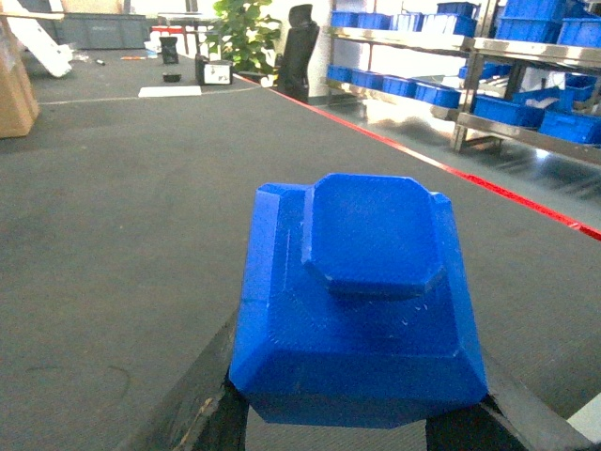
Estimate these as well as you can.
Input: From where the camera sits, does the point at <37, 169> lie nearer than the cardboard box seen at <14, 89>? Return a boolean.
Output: true
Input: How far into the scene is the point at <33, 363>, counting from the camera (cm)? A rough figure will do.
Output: about 34 cm
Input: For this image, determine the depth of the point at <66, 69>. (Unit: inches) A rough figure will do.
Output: about 60 in
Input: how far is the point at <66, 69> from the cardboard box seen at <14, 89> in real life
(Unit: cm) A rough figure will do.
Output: about 79 cm
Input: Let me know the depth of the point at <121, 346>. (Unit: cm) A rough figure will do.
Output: about 36 cm
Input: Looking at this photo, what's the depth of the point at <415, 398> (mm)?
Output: about 68 mm
